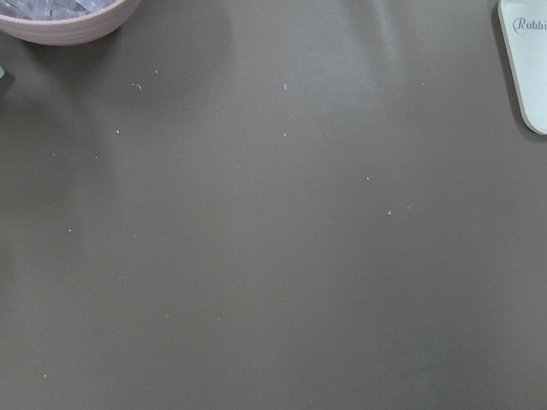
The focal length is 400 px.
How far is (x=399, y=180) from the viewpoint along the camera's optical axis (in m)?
0.49

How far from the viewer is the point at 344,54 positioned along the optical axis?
50.1 cm

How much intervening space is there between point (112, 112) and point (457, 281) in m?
0.44

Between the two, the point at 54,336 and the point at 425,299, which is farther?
the point at 425,299

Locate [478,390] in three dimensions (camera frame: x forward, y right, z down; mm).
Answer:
(472, 243, 219)

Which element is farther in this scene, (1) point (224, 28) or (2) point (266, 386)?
(1) point (224, 28)

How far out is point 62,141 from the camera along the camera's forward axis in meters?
0.40

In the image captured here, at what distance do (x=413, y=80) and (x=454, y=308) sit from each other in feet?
0.97

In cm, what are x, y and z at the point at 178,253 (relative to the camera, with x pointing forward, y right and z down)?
(40.9, -9.8, 4.7)

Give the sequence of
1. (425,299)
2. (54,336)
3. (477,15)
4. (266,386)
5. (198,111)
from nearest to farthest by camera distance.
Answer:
1. (54,336)
2. (266,386)
3. (198,111)
4. (425,299)
5. (477,15)

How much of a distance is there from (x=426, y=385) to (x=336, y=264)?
175 millimetres

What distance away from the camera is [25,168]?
0.38 metres

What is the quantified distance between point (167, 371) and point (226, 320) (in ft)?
0.24

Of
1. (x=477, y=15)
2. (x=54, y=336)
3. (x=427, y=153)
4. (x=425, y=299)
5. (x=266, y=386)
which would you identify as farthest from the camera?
(x=477, y=15)

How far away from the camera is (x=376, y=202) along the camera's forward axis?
0.48 metres

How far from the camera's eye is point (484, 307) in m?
0.49

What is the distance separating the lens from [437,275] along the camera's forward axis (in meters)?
0.48

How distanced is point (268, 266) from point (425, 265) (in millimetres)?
195

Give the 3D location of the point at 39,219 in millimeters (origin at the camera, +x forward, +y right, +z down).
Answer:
(380, -224, 11)

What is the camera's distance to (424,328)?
1.532 ft

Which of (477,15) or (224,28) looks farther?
(477,15)

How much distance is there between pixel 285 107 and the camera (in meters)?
0.47

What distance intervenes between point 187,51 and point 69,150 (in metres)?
0.17
